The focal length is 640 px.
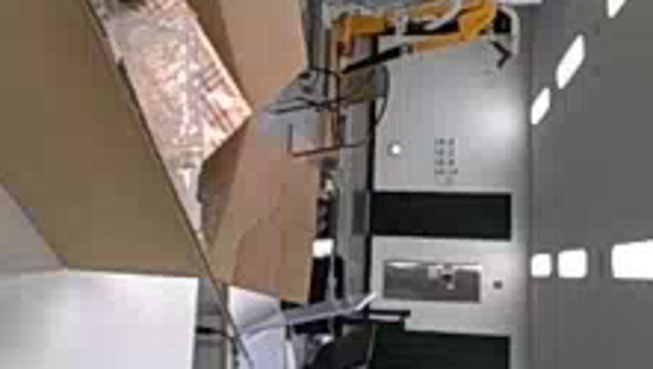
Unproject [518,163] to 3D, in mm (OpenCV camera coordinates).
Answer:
(2623, -285, 8921)

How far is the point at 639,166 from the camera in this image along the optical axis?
5.27 meters

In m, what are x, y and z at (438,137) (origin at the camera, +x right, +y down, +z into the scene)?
(1.491, -0.635, 8.663)

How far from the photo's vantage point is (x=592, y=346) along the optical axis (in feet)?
21.14

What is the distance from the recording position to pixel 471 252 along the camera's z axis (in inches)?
343.07

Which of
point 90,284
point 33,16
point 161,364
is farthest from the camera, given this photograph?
point 161,364

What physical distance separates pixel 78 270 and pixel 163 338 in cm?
21.4

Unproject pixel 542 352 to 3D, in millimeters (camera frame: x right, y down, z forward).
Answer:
(2775, 2181, 8411)

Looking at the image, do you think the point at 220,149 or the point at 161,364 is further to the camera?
the point at 161,364

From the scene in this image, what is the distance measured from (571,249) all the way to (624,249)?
166.3 cm

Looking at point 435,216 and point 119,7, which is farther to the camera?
point 435,216

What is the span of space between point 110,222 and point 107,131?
0.294 ft

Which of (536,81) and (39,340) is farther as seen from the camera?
(536,81)

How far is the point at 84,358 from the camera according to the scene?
492 millimetres

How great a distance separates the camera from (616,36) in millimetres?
5911

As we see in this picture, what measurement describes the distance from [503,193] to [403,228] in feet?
5.01

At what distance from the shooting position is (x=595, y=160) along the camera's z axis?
21.140 ft

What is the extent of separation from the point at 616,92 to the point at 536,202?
9.993 ft

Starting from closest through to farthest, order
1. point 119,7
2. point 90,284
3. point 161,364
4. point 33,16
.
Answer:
point 33,16
point 119,7
point 90,284
point 161,364

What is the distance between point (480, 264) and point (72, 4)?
29.053 ft

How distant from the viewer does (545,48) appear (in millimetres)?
8496

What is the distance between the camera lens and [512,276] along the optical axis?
8.84 meters

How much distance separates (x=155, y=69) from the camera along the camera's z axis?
1.290ft
